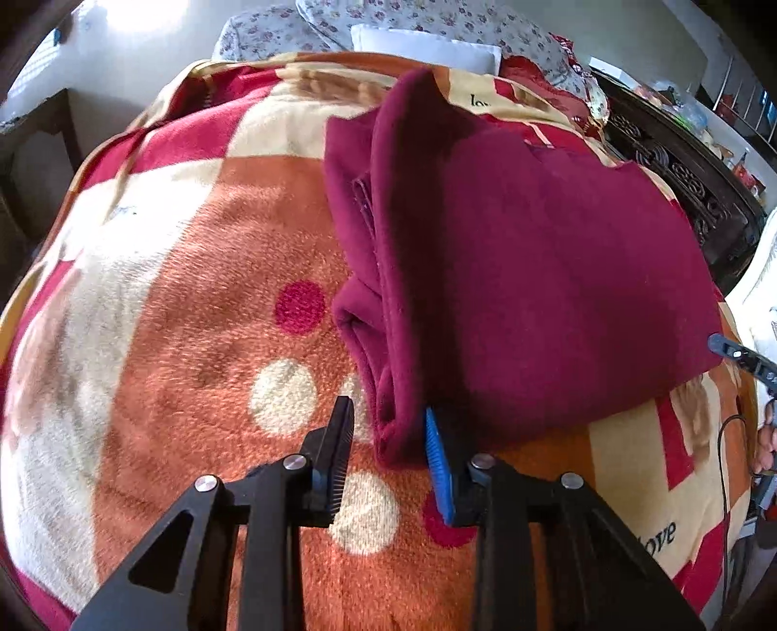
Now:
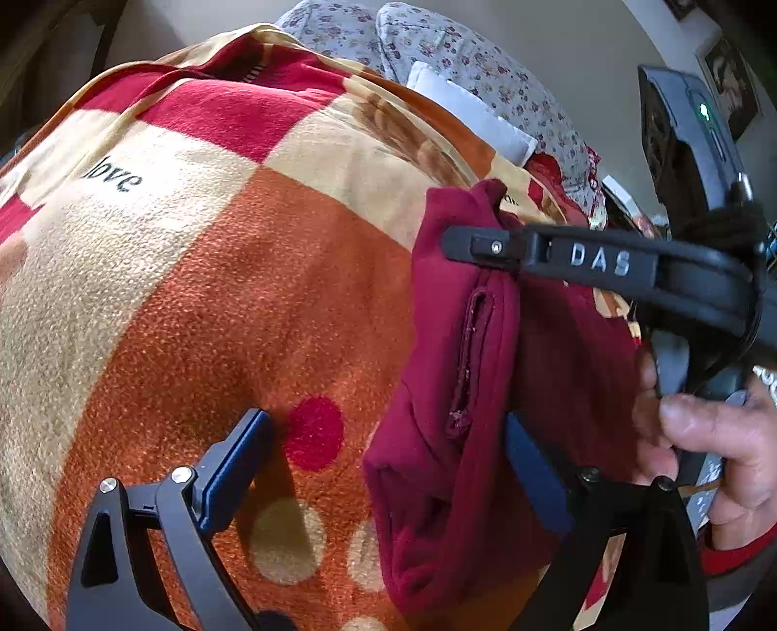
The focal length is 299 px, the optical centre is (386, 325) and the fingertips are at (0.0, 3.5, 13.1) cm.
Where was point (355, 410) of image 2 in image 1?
[333, 284]
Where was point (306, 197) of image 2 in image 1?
[262, 162]
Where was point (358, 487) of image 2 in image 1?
[342, 343]
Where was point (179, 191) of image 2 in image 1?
[175, 197]
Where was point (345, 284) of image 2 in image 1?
[304, 203]
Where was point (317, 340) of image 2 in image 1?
[292, 245]
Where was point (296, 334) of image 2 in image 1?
[274, 245]
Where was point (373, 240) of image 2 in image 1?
[318, 168]
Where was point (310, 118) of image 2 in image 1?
[251, 111]
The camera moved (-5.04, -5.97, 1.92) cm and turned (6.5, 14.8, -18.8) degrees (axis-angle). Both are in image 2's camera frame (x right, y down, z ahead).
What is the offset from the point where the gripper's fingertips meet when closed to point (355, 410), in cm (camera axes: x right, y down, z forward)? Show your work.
Same point in image 1: (333, 284)
Lens distortion: small
Corrected for the turn = (333, 284) rotated by (-6.5, -14.8, 18.8) degrees = (262, 287)
Shift in y = 287 − 410 = -123 px
Pixels from centre = 287 − 325 = -38 px
Depth = (focal length × move down − pixels from centre × move ahead) / shift = (299 × (-5.97) − (-38) × 1.92) / (-123) = (-1785.03 − (-72.96)) / (-123) = -1712.07 / (-123) = 13.9 cm
Right of the camera = (x − centre x) × depth / focal length = (355 − 386) × 13.9 / 299 = -1.4 cm
Down from the camera = (y − centre y) × depth / focal length = (410 − 325) × 13.9 / 299 = 4.0 cm
Offset = (right, down, depth) − fingertips = (-1.4, 4.0, 13.9) − (0.0, 3.5, 13.1) = (-1.4, 0.5, 0.8) cm
Between the fingers? maybe
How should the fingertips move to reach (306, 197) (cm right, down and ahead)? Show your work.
Same point in image 1: (262, 162)
Lens distortion: too large to triangulate
Estimated depth ≈ 15.3 cm
Right of the camera ≈ -4.5 cm
Down from the camera ≈ -7.2 cm
Offset = (right, down, depth) − fingertips = (-4.5, -7.2, 15.3) − (0.0, 3.5, 13.1) = (-4.5, -10.7, 2.2) cm
Between the fingers? no
